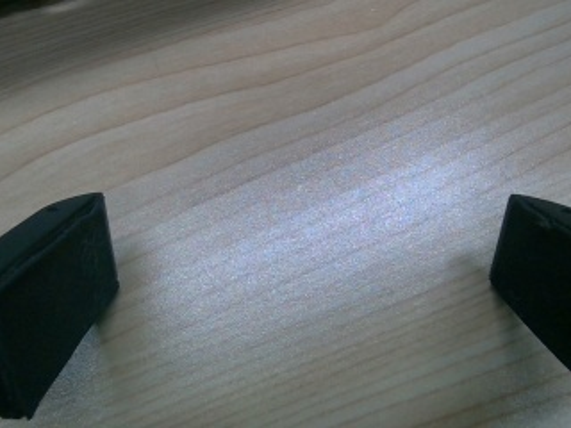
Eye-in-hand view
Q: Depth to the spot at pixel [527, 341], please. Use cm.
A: 9.4 cm
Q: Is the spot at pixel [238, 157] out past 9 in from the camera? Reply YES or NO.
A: NO
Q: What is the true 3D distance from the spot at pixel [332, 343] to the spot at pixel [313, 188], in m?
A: 0.041 m
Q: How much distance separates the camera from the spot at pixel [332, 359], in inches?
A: 3.6 in
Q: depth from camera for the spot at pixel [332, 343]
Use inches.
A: 3.6 in
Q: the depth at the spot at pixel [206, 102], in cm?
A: 11.7 cm
